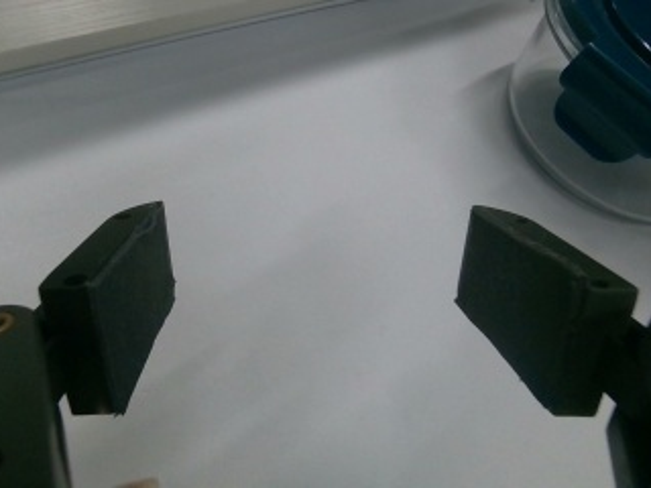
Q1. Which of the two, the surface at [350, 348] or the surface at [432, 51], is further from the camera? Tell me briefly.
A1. The surface at [432, 51] is farther.

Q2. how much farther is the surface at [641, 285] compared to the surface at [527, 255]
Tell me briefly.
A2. 13.2 centimetres more distance.

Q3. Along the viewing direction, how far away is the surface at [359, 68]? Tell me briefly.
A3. Somewhere near 24.6 centimetres.

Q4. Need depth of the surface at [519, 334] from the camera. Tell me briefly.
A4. I'd estimate 9.4 centimetres.

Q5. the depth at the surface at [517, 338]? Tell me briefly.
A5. Looks like 9.5 centimetres.

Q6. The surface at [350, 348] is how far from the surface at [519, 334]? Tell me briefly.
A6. Roughly 7.9 centimetres.

